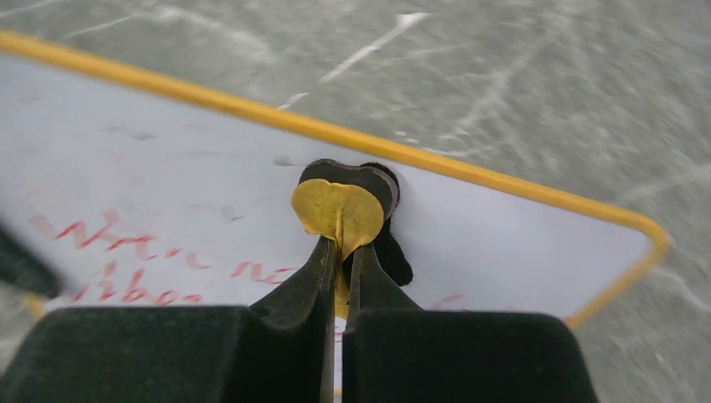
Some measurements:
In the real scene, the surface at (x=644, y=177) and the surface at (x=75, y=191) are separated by 378 mm, point to point.
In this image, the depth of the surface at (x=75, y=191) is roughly 158 mm.
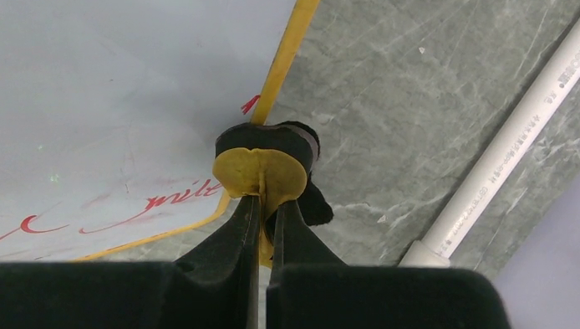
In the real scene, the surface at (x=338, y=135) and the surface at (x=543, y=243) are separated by 324 mm, point to point.
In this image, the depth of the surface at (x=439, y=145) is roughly 292 mm.
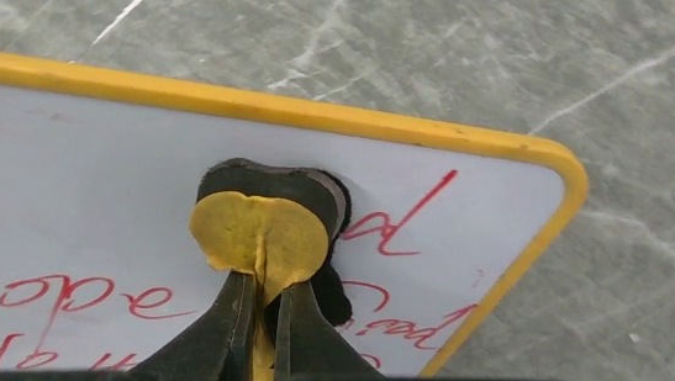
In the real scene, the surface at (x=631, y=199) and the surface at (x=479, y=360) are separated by 127 mm, point to point.
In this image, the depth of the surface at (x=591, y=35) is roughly 328 mm.
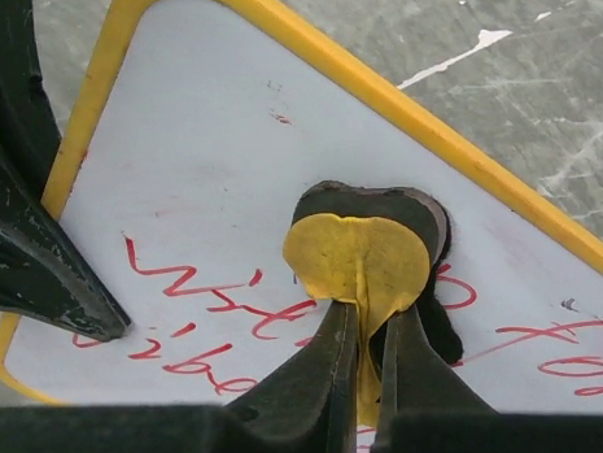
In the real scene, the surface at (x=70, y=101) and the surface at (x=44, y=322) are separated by 152 mm, point to point.
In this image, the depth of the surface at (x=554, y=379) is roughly 167 mm.
